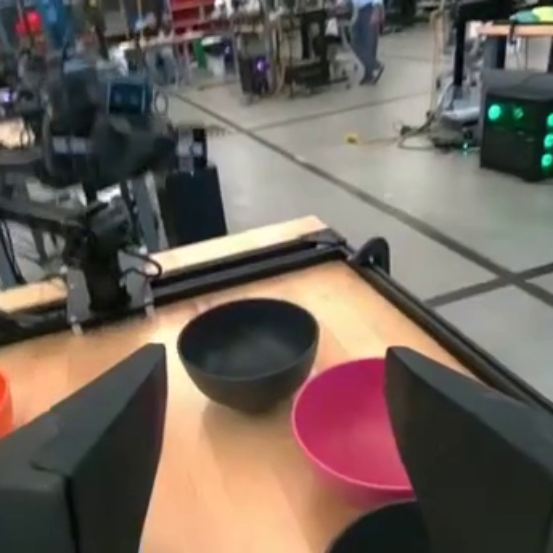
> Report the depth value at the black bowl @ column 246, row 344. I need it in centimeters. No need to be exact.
It's about 61 cm away.
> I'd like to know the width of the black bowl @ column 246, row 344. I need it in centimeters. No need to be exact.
Looks like 14 cm.
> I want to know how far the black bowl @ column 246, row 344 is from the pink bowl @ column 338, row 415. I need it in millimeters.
Around 162 mm, point to point.
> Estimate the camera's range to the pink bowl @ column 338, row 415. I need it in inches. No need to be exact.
19 in or so.
